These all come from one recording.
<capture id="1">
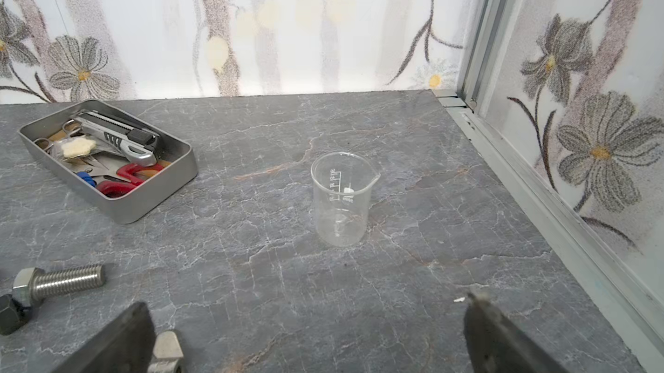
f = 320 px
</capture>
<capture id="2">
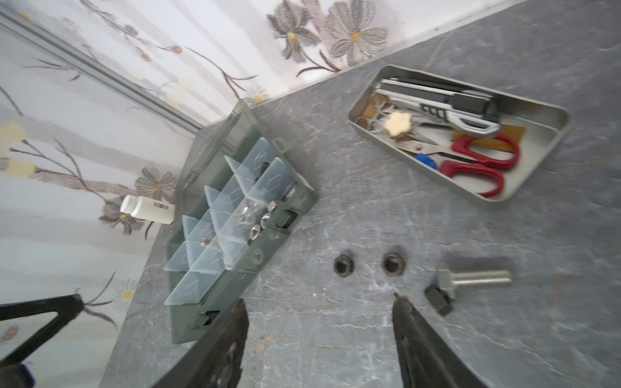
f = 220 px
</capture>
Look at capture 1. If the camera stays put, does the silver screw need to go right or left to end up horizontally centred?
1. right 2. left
1

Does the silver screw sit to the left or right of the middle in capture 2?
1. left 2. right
2

